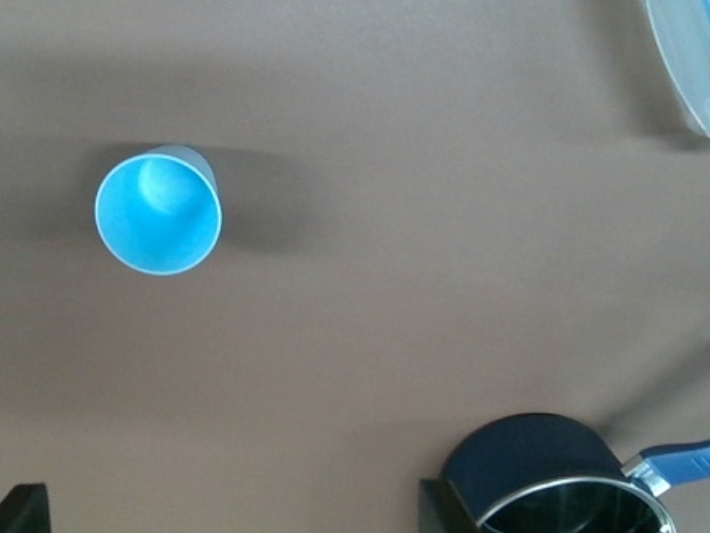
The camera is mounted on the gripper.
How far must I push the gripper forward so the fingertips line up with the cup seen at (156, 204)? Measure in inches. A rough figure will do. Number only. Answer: 12
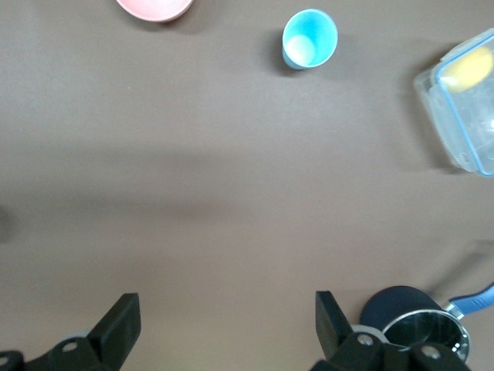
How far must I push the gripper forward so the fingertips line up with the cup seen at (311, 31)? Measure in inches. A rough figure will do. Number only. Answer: 13
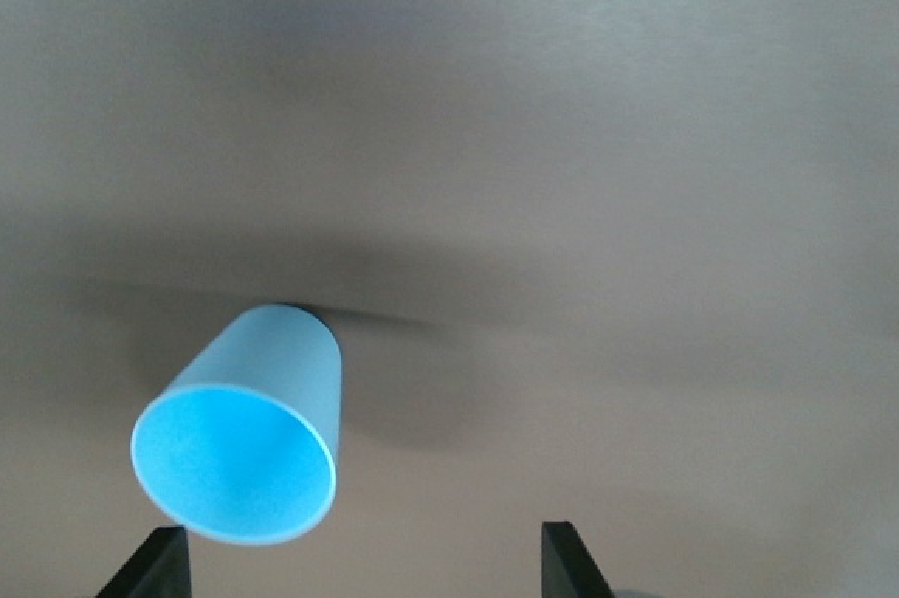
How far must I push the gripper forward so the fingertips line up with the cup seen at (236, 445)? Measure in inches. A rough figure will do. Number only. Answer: 4
